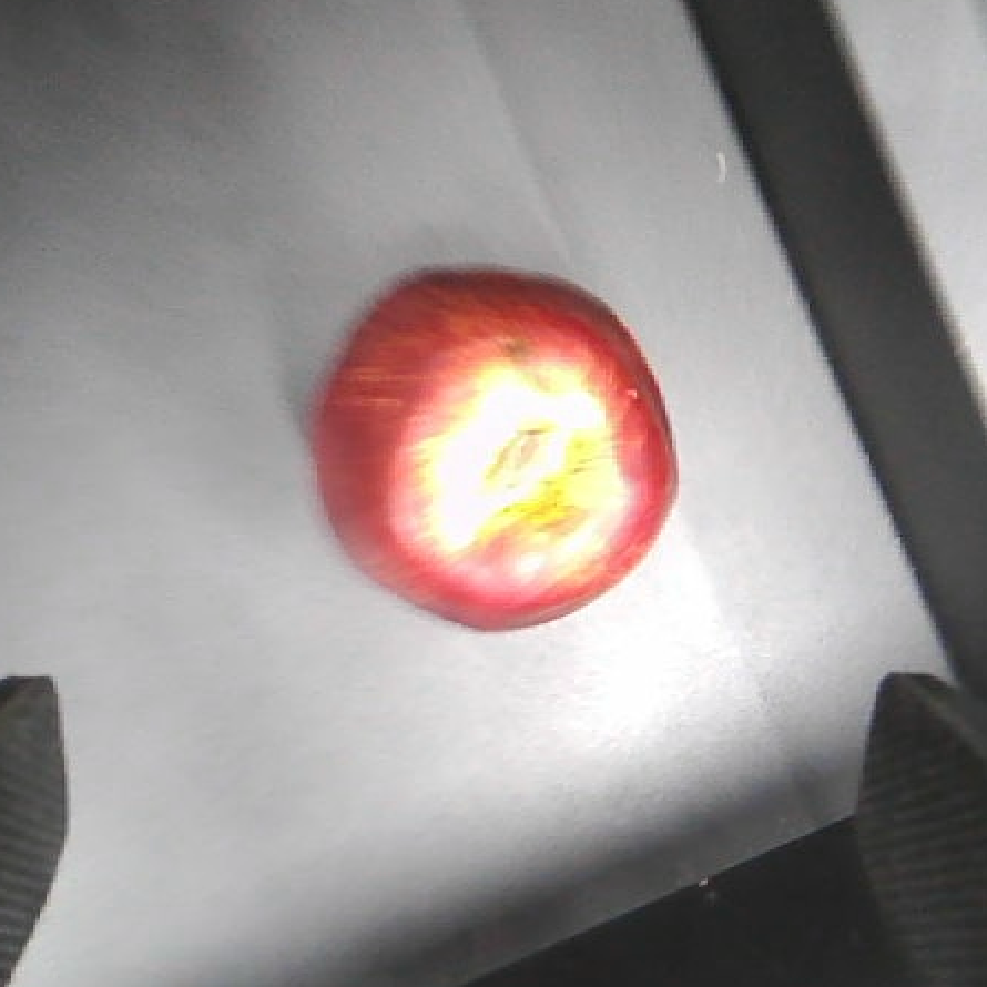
Q1. How far is it, along the gripper's heading, from the fingertips to the dark red apple, in centimetres?
A1. 7.5

Q2. How far should you strafe to line up with the dark red apple, in centimetres? Use signs: + is left.
A2. -0.5

